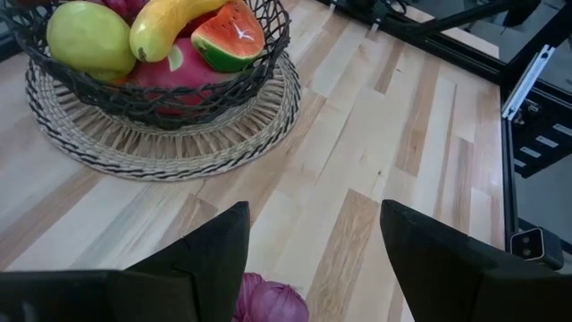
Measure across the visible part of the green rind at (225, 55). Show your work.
Real size ≈ 6.4 cm
Opposite edges: (194, 47), (250, 62)
Size in pixels = sqrt((250 - 194)^2 + (62 - 47)^2) = 58 px
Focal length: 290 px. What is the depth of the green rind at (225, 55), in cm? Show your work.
Distance = focal length * real size / size in pixels = 290 * 6.4 / 58 = 32.0 cm
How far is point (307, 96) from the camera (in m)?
0.479
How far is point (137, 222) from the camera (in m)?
0.309
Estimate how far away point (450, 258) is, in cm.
6.6
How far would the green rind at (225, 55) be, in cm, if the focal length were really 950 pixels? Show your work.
Distance = focal length * real size / size in pixels = 950 * 6.4 / 58 = 104.8 cm
